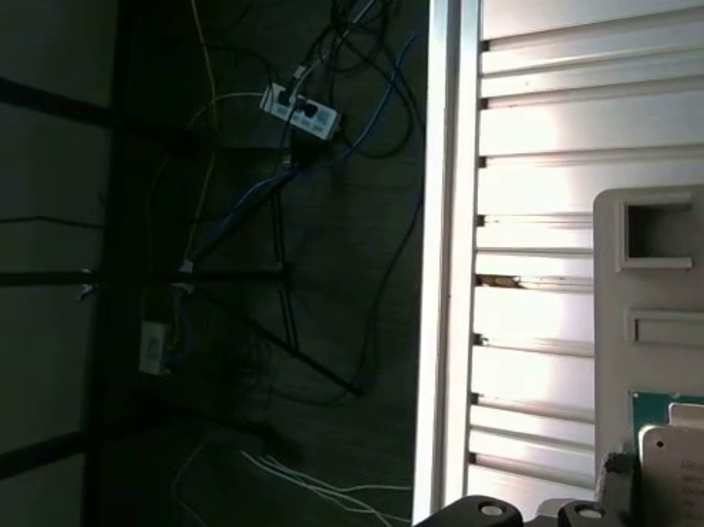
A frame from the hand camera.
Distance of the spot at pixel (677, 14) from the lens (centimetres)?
34.4 cm
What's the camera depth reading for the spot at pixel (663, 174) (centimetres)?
34.5 cm
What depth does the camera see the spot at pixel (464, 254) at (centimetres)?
37.0 cm
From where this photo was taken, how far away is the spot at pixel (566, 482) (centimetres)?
35.7 cm
